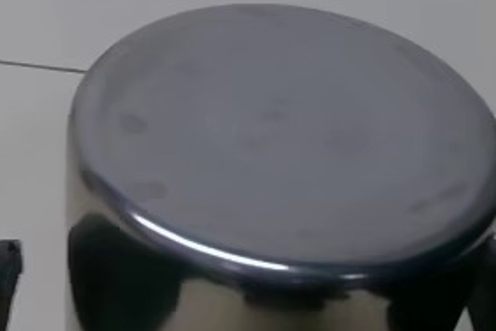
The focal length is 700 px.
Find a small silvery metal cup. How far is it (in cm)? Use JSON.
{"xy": [287, 180], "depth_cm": 7.1}
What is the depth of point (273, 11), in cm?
9.3
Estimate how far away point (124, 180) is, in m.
0.070
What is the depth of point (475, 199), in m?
0.074
